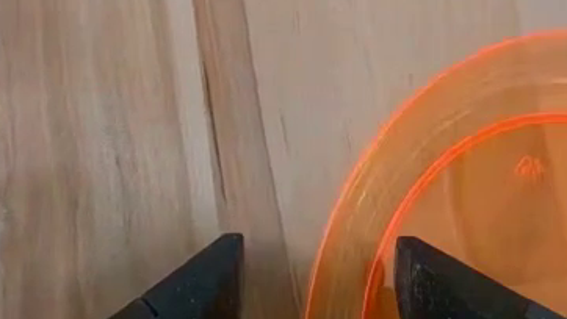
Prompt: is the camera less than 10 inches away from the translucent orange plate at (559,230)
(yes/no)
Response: Yes.

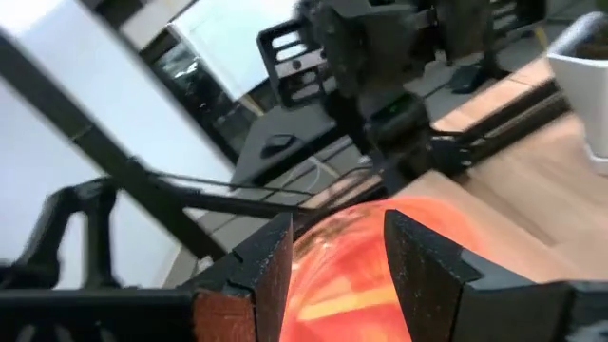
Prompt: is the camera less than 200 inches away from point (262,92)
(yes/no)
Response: Yes.

